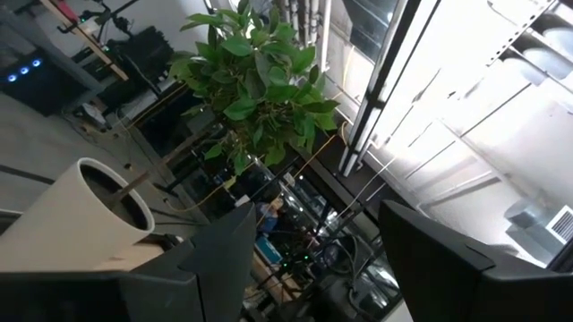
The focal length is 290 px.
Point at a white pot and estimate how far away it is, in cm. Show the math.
Location: (68, 233)
Opposite edges: (37, 200), (100, 263)
Span in pixels = sqrt((100 - 37)^2 + (263 - 200)^2) = 89 px
Physical span: about 10.7 cm
Depth = focal length * physical span / span in pixels = 290 * 10.7 / 89 = 34.9 cm
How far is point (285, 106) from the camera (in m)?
0.39
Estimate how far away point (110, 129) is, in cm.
435.7
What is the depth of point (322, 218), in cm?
470.1
